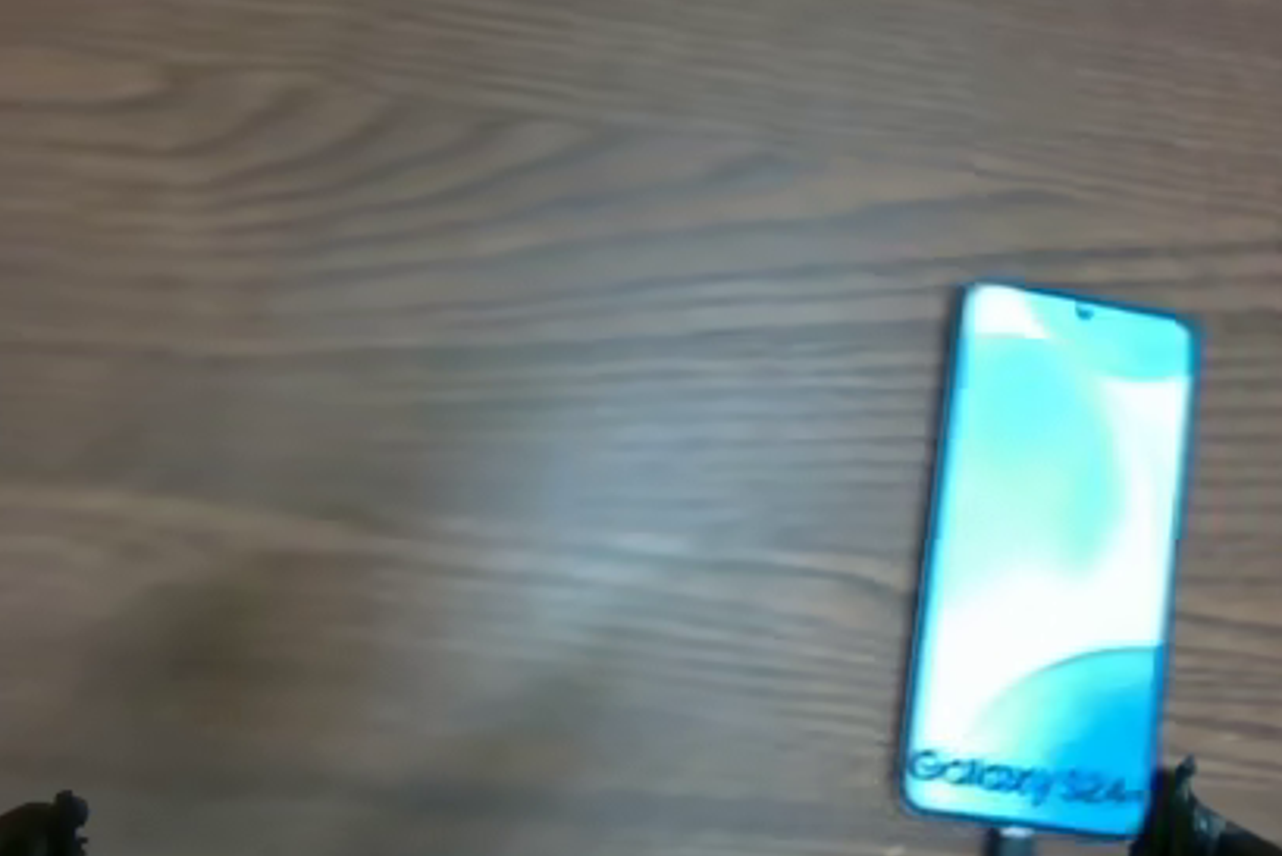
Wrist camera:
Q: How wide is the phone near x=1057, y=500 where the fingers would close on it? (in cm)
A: 7.6 cm
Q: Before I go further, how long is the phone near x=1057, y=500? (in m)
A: 0.156 m
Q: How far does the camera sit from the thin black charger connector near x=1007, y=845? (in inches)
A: 11.6 in
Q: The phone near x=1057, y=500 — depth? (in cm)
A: 29.9 cm
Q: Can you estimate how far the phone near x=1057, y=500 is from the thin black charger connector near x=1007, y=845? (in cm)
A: 10.2 cm
